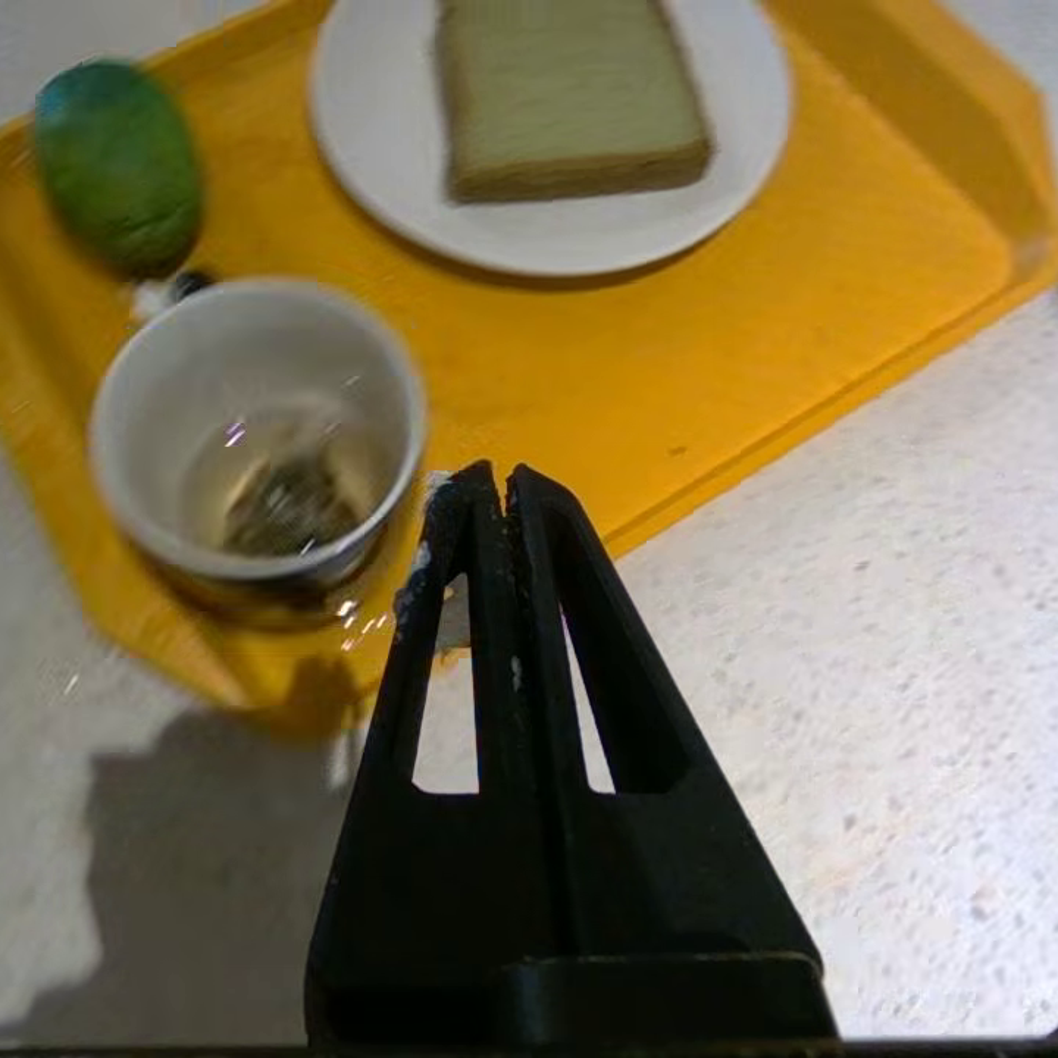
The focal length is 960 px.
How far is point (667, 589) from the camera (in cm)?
38.9
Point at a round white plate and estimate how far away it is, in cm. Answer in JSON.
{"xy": [570, 237], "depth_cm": 40.5}
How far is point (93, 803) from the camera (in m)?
0.341
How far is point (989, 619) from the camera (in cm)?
37.9
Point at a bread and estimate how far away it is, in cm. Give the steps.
Pixel: (570, 100)
Edges: (444, 103), (692, 86)
Size in pixels = √((692 - 444)² + (103 - 86)²) = 249 px
Physical size ≈ 10.5 cm
Depth = focal length × physical size / size in pixels = 960 × 10.5 / 249 = 40.5 cm
